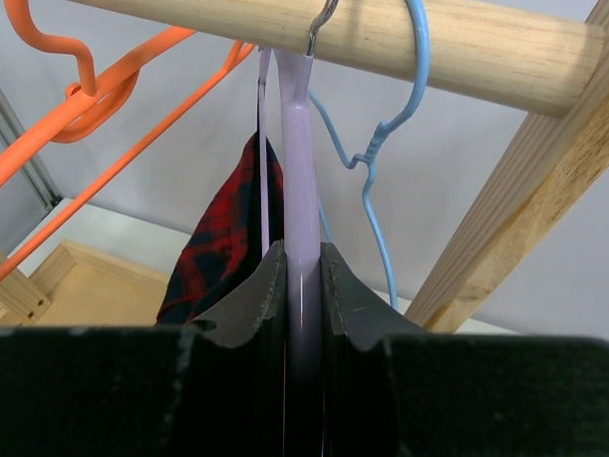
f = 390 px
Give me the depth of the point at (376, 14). 12.9cm.
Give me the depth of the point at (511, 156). 18.0cm.
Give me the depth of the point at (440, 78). 13.9cm.
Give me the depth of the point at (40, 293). 65.1cm.
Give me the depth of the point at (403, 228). 58.9cm.
